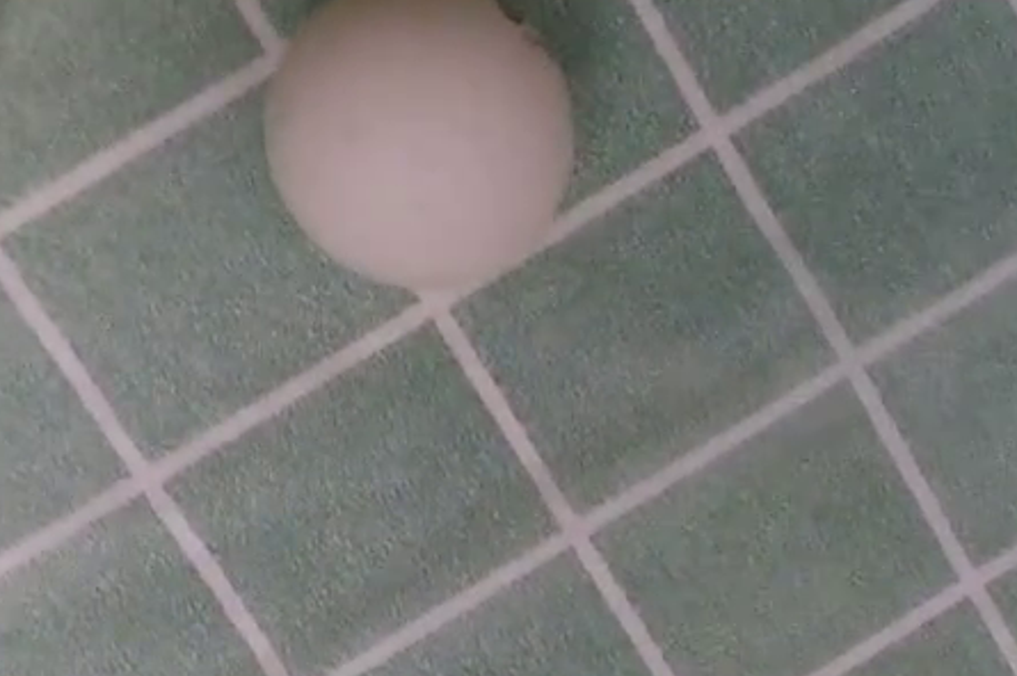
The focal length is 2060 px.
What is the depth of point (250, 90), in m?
0.288
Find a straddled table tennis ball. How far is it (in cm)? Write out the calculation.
Pixel: (419, 129)
Edges: (307, 21), (533, 247)
Size in pixels = sqrt((533 - 307)^2 + (247 - 21)^2) = 320 px
Real size ≈ 4.0 cm
Distance from the camera = focal length * real size / size in pixels = 2060 * 4.0 / 320 = 25.8 cm
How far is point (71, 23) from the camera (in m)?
0.283
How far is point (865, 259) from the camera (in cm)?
30.5
